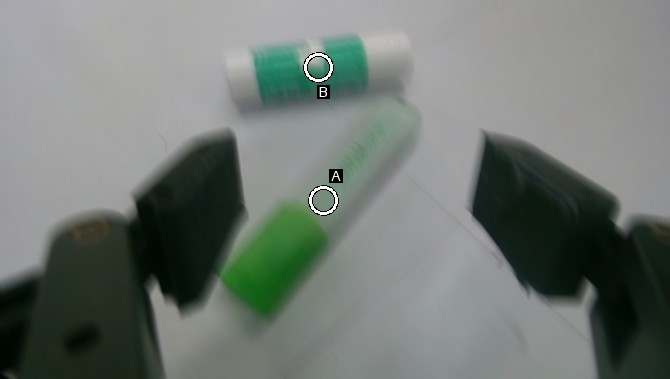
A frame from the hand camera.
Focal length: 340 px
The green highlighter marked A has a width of 2.5 cm.
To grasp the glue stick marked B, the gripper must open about 2.3 cm.
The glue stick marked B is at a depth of 17.2 cm.
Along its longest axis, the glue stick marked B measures 9.5 cm.
